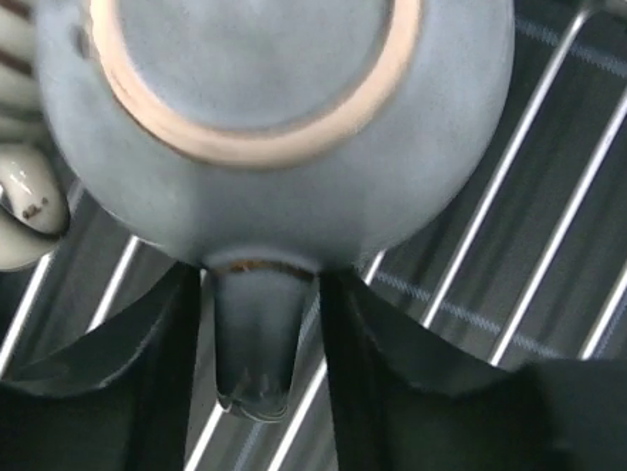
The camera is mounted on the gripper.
Q: How far does point (x=360, y=78) lie from the point of view of this shot?
A: About 0.097 m from the camera.
Q: What's the depth of point (x=151, y=326) in this frame?
A: Looks like 0.096 m.
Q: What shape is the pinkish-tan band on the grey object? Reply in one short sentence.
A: It is a curved ring, partly cut off by the top of the photo.
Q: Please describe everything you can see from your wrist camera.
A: A rounded grey object with a pinkish-tan ring and a short protruding part sits over a rack of thin metal wires, with the protruding part between two dark gripper fingers. At the left edge there is part of a pale, cream-coloured object with a curved end. The surface beneath the wires is dark with faint lighter lines.
Q: Depth reading at the grey cup at pixel (x=270, y=44)?
A: Close to 0.096 m.
Q: Estimate the true distance between the dish rack at pixel (x=612, y=214) and the grey cup at pixel (x=270, y=44).
A: 0.175 m
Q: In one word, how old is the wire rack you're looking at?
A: Unknown
